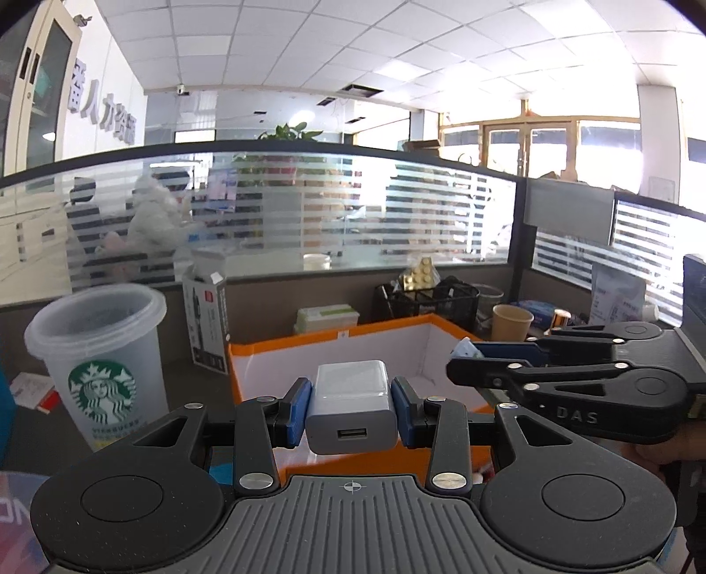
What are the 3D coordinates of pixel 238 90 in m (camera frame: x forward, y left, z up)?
(4.017, 1.772, 3.262)

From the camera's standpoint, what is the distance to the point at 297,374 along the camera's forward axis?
0.396 metres

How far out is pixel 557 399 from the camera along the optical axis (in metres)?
0.124

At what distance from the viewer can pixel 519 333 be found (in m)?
0.509

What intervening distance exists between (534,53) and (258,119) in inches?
160.83

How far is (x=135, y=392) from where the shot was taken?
0.251 metres

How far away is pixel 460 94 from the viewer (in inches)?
156.66

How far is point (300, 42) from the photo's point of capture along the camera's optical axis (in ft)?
8.537

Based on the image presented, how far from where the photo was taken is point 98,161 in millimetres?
346

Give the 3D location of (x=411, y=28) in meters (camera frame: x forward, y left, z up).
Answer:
(2.198, -0.530, 2.548)

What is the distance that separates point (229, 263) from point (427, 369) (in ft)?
1.147

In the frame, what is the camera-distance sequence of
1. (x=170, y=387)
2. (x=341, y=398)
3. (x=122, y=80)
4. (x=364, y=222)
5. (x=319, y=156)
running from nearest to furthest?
(x=341, y=398), (x=170, y=387), (x=319, y=156), (x=364, y=222), (x=122, y=80)

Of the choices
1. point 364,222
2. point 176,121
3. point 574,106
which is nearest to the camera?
point 364,222

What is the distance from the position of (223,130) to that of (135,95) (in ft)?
5.623

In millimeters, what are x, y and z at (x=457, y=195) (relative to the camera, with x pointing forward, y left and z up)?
(621, -209, 223)

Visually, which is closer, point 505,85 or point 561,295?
point 561,295

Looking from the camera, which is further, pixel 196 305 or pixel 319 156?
pixel 319 156

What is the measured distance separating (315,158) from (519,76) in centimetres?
398.3

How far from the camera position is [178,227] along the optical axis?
43.8 cm

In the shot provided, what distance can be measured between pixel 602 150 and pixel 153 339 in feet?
14.834

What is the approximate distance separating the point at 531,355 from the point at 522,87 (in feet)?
15.023

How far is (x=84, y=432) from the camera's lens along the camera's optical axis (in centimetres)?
23.1
